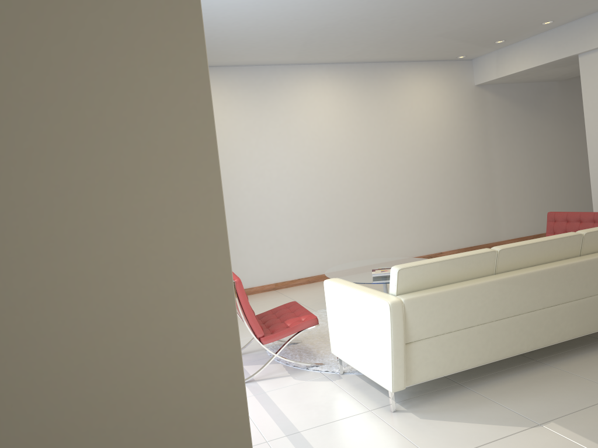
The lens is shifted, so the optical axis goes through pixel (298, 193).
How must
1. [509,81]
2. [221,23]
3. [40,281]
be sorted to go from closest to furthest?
[40,281], [221,23], [509,81]

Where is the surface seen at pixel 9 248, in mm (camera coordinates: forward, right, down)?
(1022, -572, 109)

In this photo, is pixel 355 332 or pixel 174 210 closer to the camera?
pixel 174 210

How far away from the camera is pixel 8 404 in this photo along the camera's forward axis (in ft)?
3.34

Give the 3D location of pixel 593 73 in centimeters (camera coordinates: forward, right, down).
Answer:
(672, 382, -156)

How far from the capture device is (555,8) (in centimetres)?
610

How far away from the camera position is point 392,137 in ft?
26.5

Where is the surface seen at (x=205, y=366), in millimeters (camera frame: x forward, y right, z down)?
(1157, -208, 388)

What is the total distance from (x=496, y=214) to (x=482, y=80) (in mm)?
2269

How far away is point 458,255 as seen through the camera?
336cm

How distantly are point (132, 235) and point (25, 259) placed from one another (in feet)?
0.68

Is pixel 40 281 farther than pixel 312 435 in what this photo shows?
No

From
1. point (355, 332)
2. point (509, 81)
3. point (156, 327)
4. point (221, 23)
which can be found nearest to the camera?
point (156, 327)

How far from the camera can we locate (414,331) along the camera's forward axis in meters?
3.19

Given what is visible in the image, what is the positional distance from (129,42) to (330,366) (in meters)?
3.53

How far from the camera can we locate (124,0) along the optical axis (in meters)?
1.11

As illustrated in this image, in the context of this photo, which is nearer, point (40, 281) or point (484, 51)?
point (40, 281)

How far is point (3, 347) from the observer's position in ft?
3.33

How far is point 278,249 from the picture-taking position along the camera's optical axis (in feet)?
24.1

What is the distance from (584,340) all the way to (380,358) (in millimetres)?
1956

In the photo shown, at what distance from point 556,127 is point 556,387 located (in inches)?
278

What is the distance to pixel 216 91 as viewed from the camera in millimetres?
7077

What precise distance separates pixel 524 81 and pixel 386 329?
713 centimetres
